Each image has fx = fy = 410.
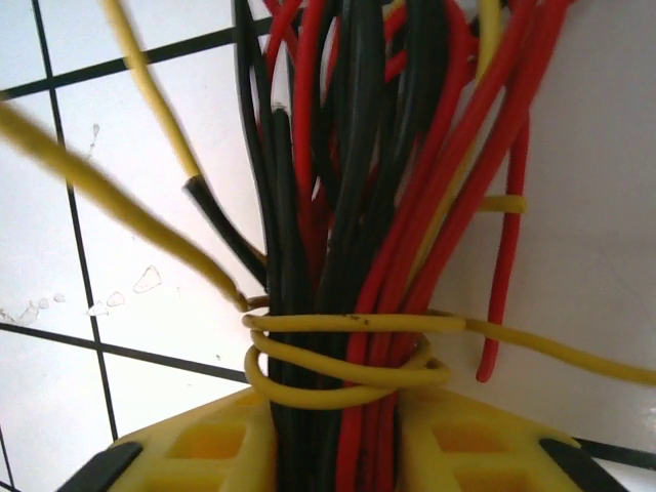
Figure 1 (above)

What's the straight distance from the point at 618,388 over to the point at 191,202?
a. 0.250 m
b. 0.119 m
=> b
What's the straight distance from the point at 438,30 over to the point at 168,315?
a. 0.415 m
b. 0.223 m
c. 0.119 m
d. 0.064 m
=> c
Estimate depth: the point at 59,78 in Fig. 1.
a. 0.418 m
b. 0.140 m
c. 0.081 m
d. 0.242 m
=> b
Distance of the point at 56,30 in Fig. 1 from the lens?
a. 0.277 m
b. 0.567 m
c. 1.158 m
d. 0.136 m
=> d
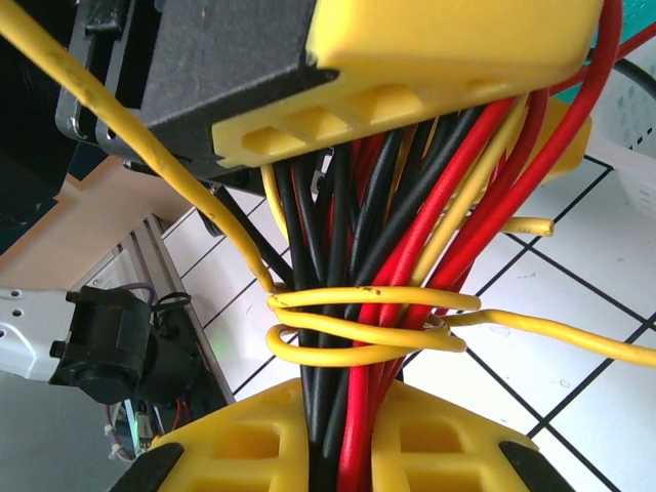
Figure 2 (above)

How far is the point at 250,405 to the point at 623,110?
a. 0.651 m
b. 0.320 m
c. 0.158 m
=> b
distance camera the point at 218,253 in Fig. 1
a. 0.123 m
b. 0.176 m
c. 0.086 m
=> a
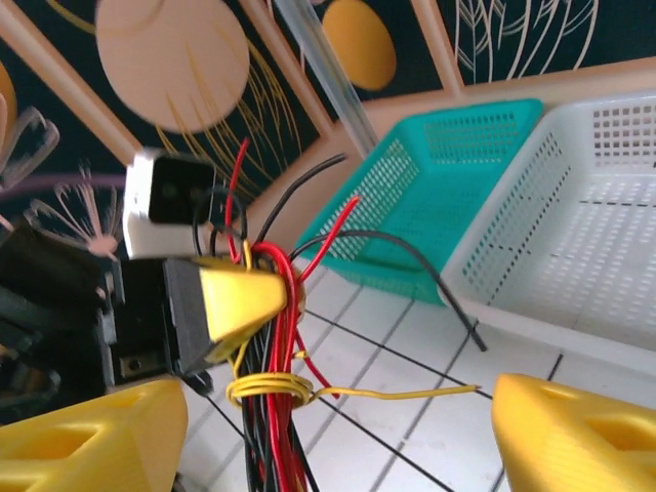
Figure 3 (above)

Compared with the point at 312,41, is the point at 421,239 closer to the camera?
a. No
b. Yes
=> b
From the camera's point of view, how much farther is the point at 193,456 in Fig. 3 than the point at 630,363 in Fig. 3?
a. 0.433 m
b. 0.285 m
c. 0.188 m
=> b
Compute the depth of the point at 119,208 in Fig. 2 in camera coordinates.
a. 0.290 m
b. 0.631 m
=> b
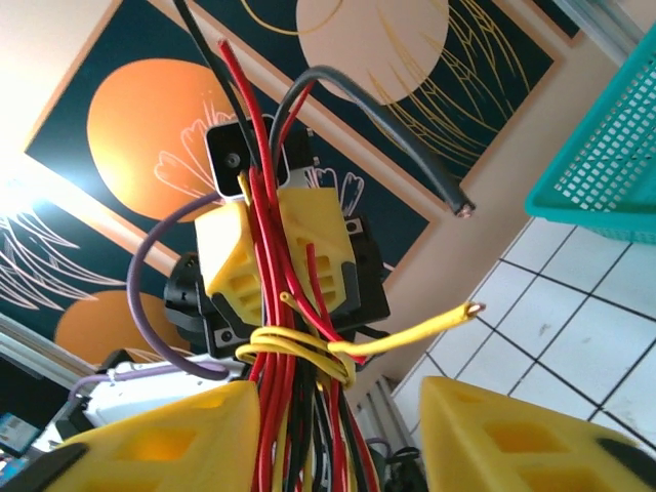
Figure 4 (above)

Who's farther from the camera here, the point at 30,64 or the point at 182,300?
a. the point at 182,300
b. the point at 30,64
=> b
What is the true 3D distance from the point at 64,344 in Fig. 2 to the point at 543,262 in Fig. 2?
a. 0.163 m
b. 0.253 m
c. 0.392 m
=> c
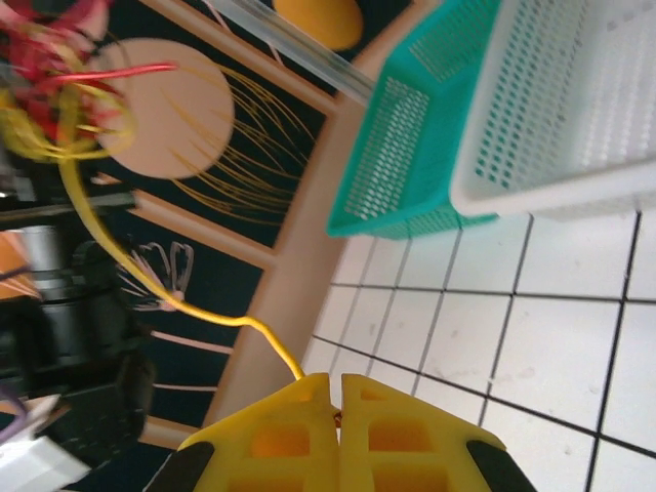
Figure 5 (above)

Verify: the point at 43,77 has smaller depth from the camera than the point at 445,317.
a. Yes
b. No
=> a
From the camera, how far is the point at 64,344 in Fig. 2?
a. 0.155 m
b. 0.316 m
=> b
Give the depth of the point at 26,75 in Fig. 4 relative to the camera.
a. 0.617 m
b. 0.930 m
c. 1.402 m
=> a
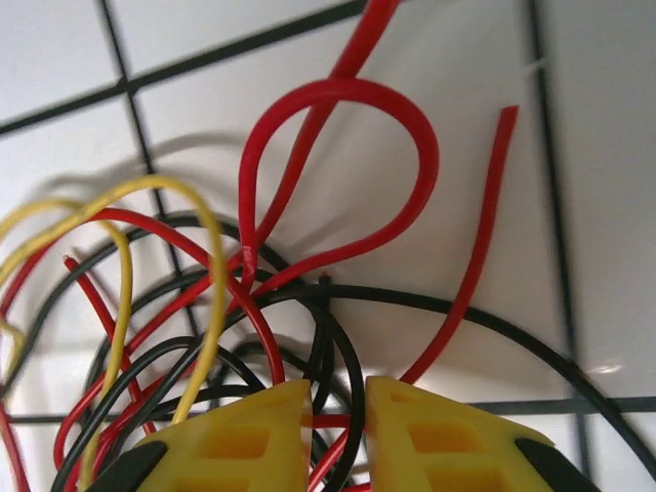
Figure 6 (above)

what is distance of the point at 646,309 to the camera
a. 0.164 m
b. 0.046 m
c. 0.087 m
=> c
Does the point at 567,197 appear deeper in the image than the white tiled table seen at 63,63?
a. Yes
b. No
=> b
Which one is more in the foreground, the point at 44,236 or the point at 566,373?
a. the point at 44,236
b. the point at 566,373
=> b
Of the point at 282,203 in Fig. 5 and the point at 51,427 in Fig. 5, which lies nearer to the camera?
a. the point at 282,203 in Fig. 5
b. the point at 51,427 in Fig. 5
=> b
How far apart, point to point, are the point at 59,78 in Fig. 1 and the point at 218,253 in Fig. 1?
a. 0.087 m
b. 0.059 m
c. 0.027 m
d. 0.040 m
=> a
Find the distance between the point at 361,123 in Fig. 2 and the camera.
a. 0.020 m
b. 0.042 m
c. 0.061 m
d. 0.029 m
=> c
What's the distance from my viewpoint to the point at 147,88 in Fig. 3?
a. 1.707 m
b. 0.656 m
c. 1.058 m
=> b
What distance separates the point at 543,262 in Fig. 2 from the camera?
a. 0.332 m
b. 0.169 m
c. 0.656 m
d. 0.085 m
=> a
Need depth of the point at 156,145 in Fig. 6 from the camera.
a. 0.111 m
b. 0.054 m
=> a
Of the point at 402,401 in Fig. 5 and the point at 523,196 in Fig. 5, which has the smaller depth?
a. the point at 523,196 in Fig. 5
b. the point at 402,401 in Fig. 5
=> b
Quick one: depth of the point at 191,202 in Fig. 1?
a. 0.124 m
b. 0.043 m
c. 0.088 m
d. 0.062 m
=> a
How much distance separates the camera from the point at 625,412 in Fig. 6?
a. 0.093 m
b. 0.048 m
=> a
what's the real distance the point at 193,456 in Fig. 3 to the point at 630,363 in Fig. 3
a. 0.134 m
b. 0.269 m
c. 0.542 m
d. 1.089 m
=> c
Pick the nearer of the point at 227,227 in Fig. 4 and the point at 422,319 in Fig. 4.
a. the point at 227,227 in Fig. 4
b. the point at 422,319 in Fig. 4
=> a
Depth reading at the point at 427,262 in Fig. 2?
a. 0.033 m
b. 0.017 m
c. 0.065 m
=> c
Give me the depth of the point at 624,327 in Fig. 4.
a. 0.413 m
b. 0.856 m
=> a
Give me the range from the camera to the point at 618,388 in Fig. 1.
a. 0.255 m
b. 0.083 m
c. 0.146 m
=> b
